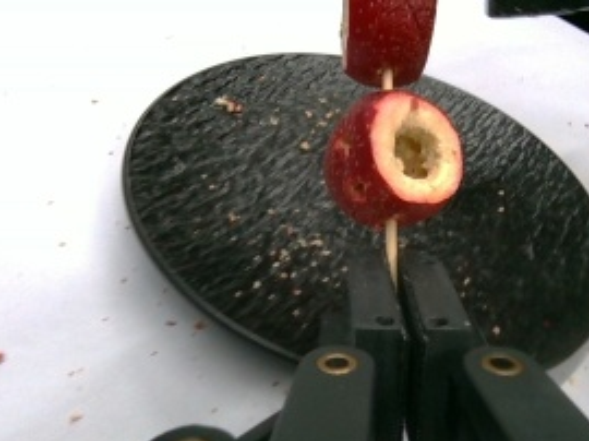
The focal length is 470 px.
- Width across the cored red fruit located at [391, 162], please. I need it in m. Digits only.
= 0.03
